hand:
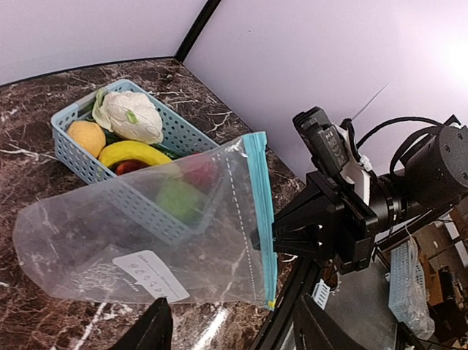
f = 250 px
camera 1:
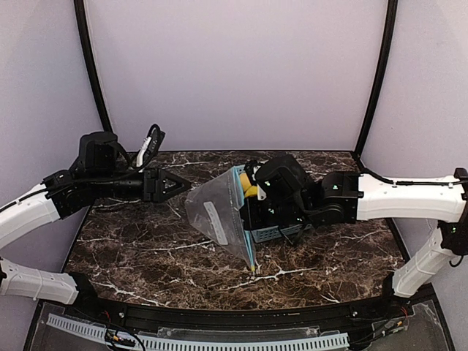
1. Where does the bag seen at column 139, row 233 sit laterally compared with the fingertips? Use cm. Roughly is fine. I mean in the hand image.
8 to the left
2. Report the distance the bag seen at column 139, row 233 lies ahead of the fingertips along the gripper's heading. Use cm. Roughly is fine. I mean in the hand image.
10
